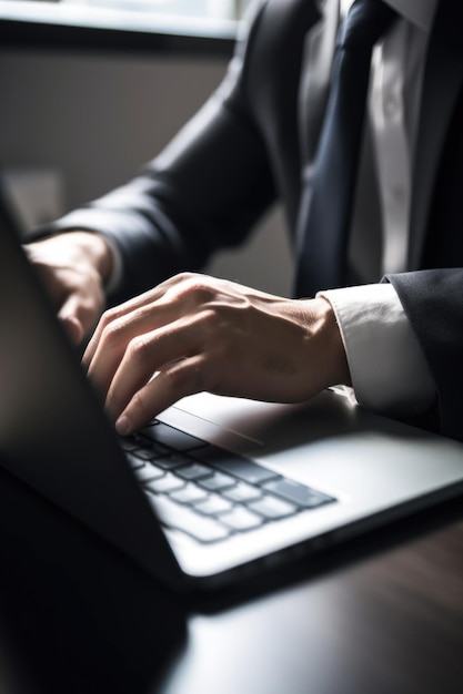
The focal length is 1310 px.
Q: If I'm looking through this camera, how far away is the white shirt cuff at column 382, row 350?
A: 790 mm
